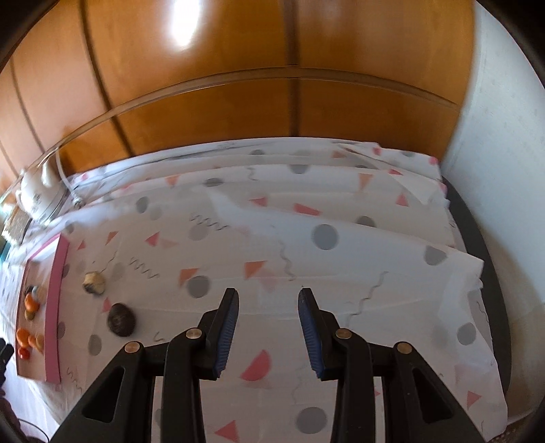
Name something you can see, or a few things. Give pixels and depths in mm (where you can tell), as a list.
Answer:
- dark round fruit [121, 319]: 193 mm
- wood-like stub [94, 281]: 215 mm
- white wall [493, 136]
- patterned cloth [324, 238]: 233 mm

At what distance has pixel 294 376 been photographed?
0.173 m

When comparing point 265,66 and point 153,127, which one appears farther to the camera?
point 153,127

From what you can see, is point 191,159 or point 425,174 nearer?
point 425,174

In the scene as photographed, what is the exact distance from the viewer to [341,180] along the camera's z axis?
290 millimetres

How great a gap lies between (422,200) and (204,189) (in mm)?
347

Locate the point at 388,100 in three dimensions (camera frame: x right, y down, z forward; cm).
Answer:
(22.3, -25.6, 27.9)

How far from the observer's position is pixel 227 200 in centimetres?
28.9

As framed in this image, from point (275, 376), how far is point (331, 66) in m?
0.438

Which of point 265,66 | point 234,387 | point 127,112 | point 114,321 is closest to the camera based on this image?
point 234,387

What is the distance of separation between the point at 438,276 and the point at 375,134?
302 millimetres

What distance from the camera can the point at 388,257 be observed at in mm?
205

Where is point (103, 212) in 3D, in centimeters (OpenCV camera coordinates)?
(-32.4, -5.1, 31.7)

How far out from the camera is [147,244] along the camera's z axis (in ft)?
0.924

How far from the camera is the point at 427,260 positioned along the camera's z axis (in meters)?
0.184

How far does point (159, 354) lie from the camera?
6.5cm

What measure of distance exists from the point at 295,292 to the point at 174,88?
39.6 centimetres

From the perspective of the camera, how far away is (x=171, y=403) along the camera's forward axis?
4.0 cm
